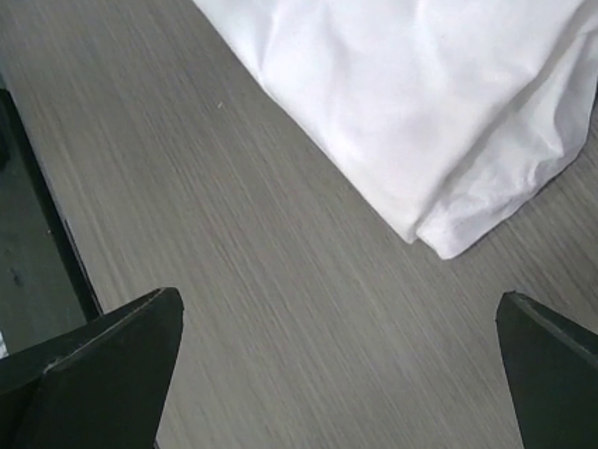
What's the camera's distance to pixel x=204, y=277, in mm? 365 millimetres
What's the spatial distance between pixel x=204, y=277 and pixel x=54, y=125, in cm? 20.4 centimetres
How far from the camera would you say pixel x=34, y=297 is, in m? 0.469 metres
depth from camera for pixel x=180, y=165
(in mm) 379 millimetres
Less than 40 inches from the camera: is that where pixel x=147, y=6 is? yep
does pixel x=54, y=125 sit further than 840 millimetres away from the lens nope
